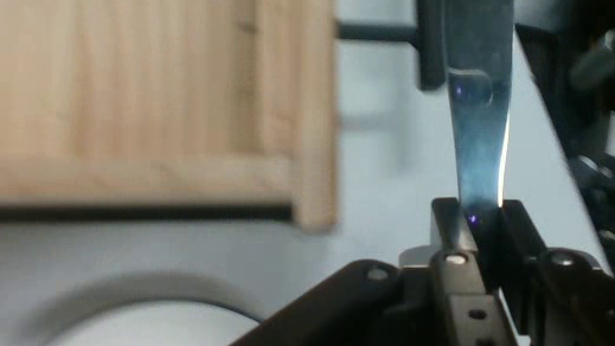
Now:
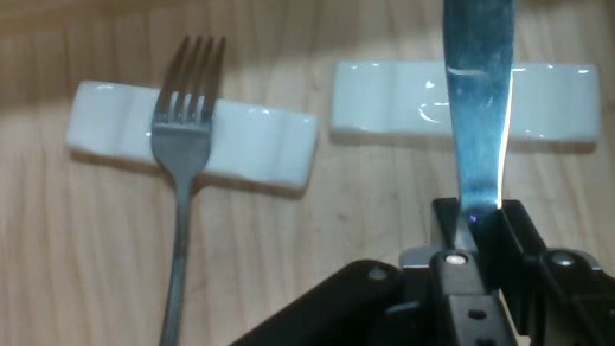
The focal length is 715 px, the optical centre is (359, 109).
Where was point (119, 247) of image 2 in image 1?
out of view
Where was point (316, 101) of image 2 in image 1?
out of view
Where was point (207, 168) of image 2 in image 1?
out of view
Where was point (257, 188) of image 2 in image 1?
out of view
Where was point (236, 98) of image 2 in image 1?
out of view
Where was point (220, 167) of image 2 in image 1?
out of view
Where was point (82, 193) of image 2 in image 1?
out of view
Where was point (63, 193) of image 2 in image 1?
out of view
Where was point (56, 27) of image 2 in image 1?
out of view
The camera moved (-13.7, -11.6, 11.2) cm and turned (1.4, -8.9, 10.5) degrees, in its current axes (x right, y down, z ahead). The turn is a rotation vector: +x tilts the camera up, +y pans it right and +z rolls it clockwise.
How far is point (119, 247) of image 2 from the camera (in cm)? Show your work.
In image 1: out of view, so can't triangulate
Depth ≈ 32.2 cm
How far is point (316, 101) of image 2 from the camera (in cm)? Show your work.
In image 1: out of view, so can't triangulate
Depth ≈ 32.2 cm
